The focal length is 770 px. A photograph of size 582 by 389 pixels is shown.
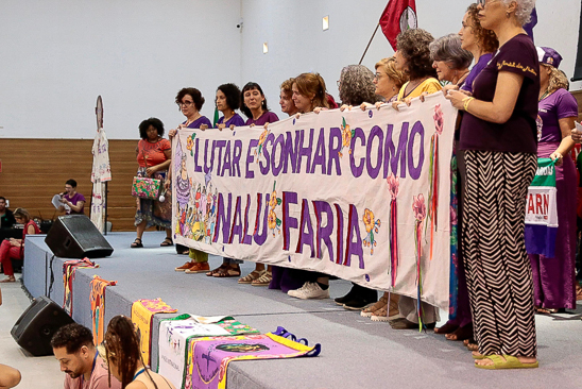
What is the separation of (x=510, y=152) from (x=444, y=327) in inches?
37.0

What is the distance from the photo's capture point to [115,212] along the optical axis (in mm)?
13190

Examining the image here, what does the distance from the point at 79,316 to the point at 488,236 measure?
393 centimetres

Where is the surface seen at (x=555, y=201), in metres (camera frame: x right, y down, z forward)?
(1.30, 0.03, 3.75)

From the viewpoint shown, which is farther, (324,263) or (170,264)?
(170,264)

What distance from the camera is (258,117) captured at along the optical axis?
199 inches

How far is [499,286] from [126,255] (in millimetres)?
5076

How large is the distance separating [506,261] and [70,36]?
11521mm

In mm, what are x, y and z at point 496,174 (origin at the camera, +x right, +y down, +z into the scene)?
(697, -67, 2595)

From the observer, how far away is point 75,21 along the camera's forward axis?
42.2ft

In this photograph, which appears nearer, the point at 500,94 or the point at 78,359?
the point at 500,94

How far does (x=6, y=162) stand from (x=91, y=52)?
7.45 ft

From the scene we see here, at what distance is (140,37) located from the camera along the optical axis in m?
13.2

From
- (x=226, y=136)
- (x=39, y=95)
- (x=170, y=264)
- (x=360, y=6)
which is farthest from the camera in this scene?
(x=39, y=95)

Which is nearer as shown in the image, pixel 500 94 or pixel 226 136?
pixel 500 94

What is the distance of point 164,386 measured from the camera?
2.95 meters

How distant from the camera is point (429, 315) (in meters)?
3.30

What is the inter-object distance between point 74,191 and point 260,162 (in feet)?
25.7

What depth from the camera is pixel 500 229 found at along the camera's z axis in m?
2.59

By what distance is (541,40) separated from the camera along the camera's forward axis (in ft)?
21.2

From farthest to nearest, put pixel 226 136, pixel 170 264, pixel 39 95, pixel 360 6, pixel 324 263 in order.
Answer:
pixel 39 95
pixel 360 6
pixel 170 264
pixel 226 136
pixel 324 263

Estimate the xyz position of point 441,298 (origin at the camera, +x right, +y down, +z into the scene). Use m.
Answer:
(0.59, 0.40, 3.01)

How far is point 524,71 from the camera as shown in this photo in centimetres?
251
